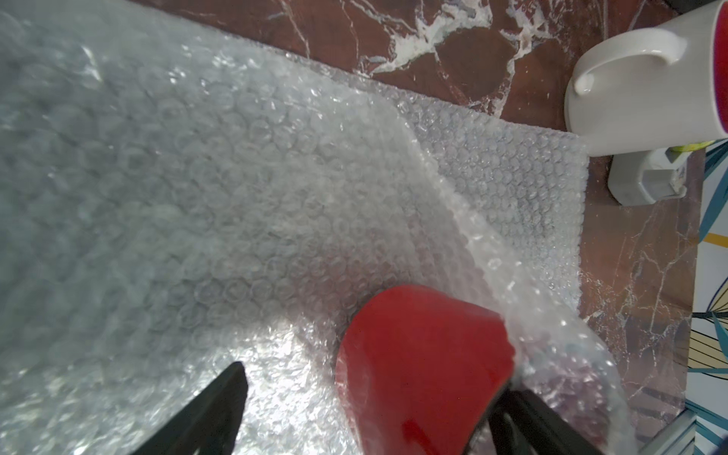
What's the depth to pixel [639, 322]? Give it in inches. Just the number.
12.8
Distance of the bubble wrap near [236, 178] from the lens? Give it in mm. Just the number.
118
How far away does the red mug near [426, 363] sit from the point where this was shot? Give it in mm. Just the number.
88
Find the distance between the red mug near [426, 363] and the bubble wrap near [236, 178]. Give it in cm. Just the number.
10.8
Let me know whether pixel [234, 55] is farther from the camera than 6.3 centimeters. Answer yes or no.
Yes.
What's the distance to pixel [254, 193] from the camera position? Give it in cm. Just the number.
12.1
